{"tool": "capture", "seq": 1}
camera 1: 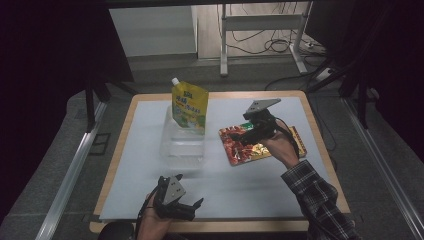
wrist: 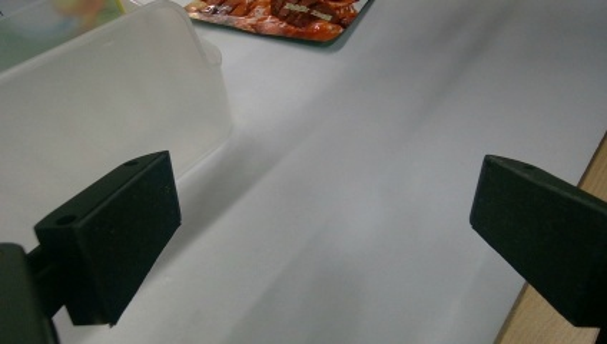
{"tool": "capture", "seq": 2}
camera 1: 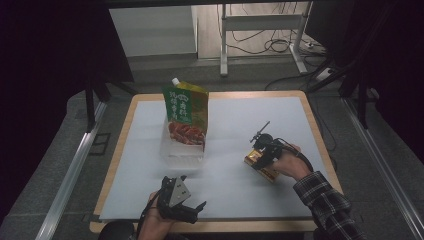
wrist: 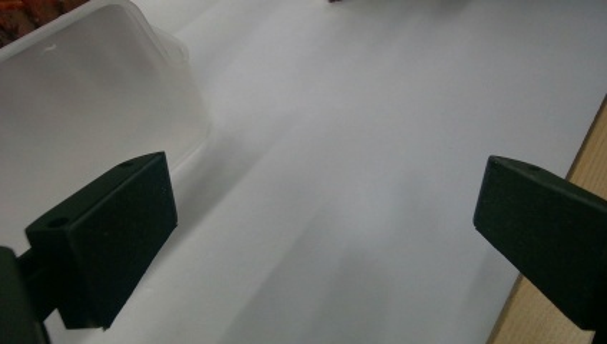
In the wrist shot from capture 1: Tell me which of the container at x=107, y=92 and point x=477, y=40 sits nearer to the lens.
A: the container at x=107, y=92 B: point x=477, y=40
A

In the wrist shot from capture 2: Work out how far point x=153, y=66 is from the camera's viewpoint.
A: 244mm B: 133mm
B

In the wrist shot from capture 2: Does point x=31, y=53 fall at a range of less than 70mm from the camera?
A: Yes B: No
B

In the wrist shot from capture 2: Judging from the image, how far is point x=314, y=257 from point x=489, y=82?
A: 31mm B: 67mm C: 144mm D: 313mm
C

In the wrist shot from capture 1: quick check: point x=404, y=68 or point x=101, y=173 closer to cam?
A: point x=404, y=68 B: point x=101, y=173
B

